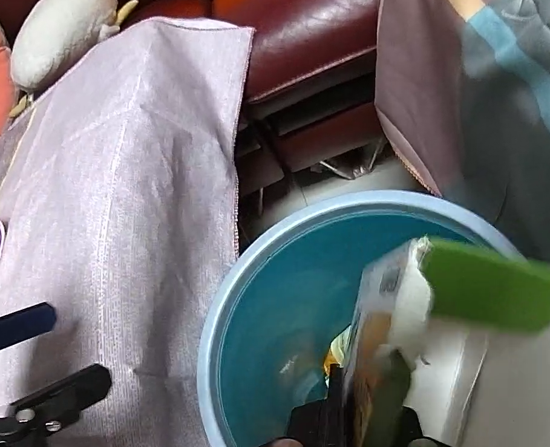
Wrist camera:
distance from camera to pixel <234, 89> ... 48 centimeters
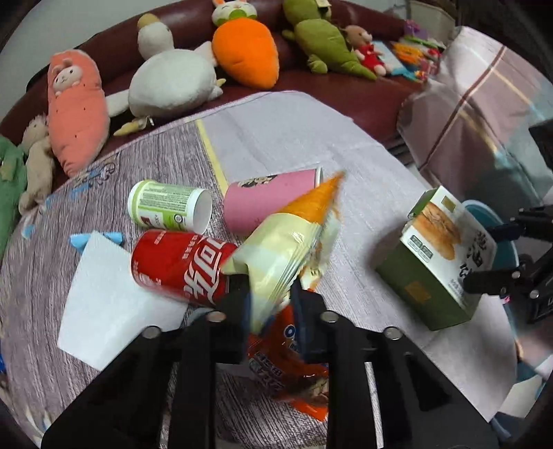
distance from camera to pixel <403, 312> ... 16 centimeters
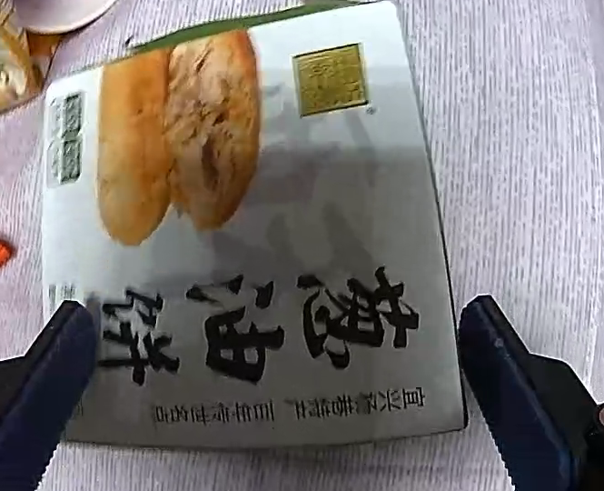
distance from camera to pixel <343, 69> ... 12 centimeters
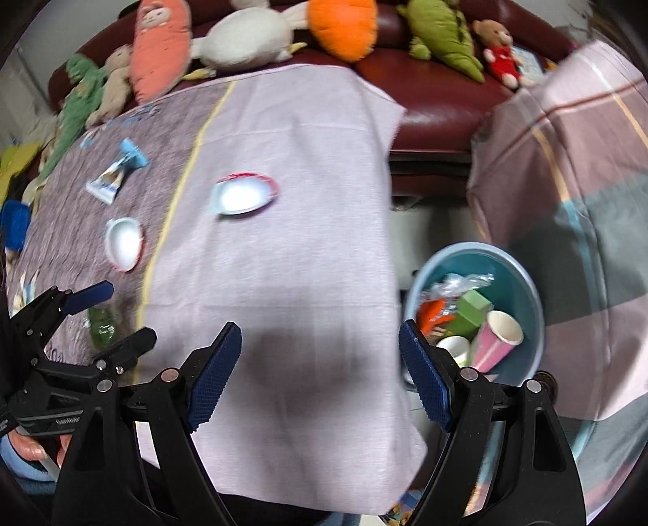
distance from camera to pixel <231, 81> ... 42 centimeters
